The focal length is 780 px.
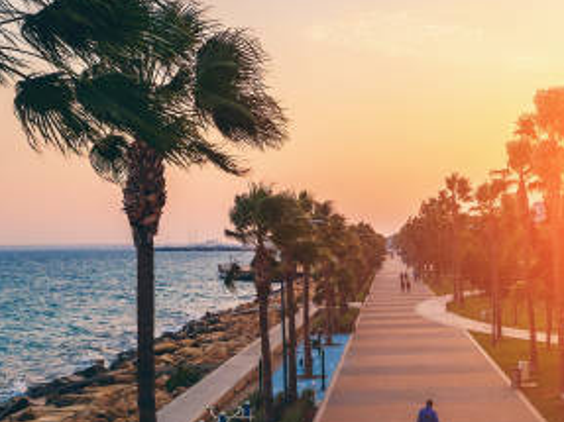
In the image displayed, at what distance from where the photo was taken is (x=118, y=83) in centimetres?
756

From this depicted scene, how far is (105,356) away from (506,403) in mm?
44936

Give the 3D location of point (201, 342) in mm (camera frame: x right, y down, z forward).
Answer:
(-6264, 10420, 62167)

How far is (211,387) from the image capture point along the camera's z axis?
31002 millimetres

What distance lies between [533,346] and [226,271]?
14.1 metres

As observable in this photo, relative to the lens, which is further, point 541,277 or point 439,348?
point 439,348

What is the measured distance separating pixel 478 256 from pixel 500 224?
1031 cm

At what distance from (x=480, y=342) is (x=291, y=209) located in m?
24.4

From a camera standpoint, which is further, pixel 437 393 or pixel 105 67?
pixel 437 393

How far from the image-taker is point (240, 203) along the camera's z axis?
24.3 m

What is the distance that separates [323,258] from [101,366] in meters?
27.5

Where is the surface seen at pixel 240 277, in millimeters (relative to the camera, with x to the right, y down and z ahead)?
(-1317, 2210, 25869)

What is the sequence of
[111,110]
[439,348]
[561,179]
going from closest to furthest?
[111,110]
[561,179]
[439,348]

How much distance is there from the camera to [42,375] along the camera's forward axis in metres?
56.2

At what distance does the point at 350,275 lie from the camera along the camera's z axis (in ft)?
174

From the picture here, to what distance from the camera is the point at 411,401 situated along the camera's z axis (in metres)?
27.7

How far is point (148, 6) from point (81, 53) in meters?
0.77

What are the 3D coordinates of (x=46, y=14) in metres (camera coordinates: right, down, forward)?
(-2.11, -1.77, 7.70)

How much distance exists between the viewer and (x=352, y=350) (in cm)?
4334

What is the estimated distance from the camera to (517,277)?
59049 millimetres

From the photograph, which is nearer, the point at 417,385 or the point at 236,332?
the point at 417,385

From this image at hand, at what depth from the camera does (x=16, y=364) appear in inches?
2479

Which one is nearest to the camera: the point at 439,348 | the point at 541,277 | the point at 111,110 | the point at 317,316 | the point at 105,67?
the point at 111,110
